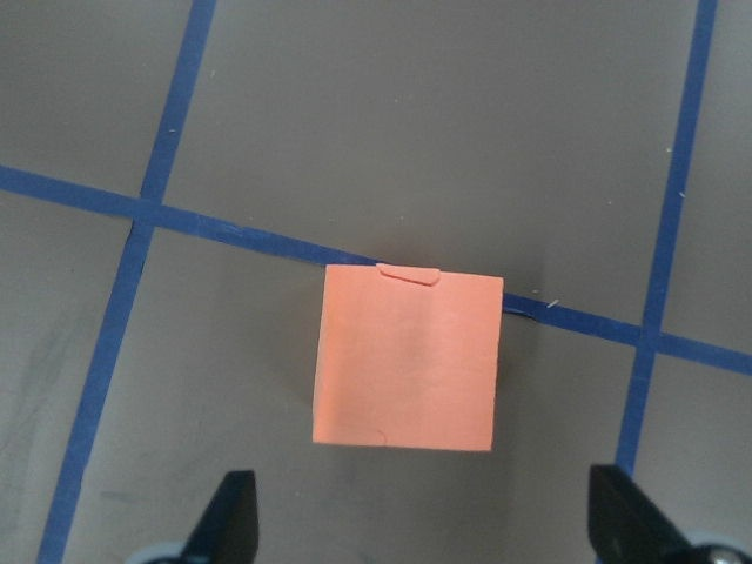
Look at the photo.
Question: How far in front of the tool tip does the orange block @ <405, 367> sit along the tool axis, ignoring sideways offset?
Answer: 28 millimetres

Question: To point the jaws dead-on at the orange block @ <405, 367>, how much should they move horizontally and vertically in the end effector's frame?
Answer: left: 3 millimetres; up: 27 millimetres

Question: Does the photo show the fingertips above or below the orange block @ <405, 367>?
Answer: below

